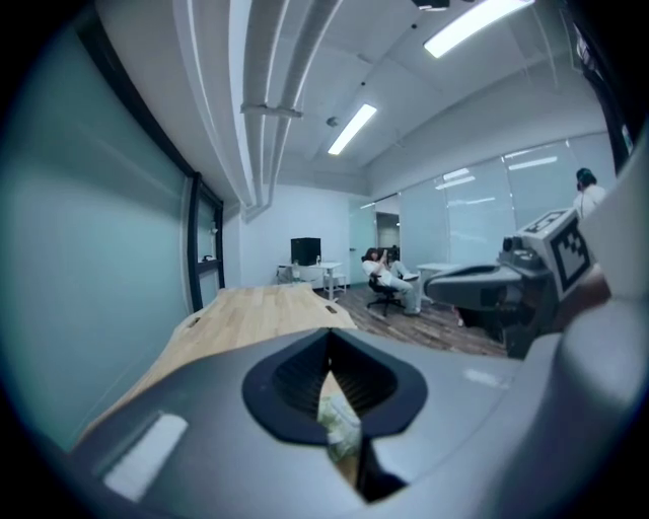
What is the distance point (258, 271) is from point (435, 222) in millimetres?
3731

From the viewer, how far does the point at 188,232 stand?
1.060 metres

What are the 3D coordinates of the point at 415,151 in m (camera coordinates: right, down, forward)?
(1.944, -2.271, 2.705)

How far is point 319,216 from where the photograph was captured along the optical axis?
11.853 feet

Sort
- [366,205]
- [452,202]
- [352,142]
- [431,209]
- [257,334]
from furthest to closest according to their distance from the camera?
[366,205], [352,142], [431,209], [452,202], [257,334]

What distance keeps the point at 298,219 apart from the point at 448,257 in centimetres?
317.9

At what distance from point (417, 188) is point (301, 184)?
2.630 meters

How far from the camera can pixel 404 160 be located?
3.021 m

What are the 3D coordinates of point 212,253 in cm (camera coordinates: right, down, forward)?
(-158.1, -0.7, 182.2)

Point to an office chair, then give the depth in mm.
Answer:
(384, 289), 2351 mm

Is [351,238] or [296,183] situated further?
[351,238]

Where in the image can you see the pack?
[339,426]

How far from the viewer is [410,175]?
2960 mm

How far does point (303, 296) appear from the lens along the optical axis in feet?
3.332

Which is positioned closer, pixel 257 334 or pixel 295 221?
pixel 257 334

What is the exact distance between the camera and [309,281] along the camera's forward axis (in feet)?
11.209

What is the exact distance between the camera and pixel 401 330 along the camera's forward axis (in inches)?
69.58

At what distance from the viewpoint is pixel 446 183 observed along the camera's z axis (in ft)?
7.427

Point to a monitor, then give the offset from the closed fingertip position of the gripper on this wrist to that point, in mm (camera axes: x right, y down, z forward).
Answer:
(307, 251), offset (-336, -99, 2491)

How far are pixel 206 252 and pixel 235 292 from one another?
1010 millimetres
